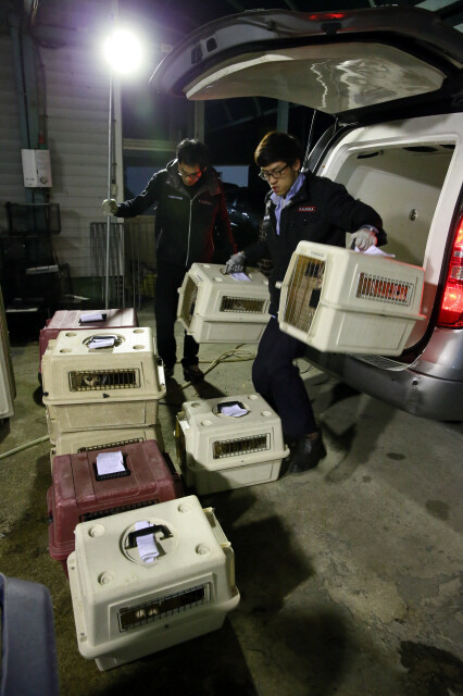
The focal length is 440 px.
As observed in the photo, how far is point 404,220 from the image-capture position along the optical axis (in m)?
4.32

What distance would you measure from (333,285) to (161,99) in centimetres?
752

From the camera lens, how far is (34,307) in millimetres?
5035

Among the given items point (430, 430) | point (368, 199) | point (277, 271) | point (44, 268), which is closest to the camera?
point (277, 271)

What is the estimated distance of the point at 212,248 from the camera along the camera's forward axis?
393 cm

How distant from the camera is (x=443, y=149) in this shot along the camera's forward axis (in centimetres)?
339

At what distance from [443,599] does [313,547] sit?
0.60m

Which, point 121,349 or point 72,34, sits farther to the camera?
point 72,34

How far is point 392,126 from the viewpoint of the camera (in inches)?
104

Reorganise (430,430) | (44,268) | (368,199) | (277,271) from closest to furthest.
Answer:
(277,271), (430,430), (368,199), (44,268)

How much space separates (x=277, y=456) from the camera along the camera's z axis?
2516 mm

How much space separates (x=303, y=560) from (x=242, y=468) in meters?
0.59

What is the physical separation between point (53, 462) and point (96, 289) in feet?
17.0

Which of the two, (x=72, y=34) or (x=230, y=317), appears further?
(x=72, y=34)

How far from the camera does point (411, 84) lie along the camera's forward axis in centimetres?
228

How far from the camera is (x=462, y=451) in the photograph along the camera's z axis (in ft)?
10.1

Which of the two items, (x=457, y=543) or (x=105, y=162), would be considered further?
(x=105, y=162)

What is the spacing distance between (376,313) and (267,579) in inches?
53.0

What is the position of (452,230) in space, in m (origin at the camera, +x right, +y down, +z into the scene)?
(1.11, -0.59, 2.20)

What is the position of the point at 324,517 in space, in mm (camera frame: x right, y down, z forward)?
(509, 926, 2402)

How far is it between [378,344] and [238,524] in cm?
120

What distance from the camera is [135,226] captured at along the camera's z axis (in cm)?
721

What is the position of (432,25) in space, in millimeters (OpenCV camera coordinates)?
(860, -1382, 1881)
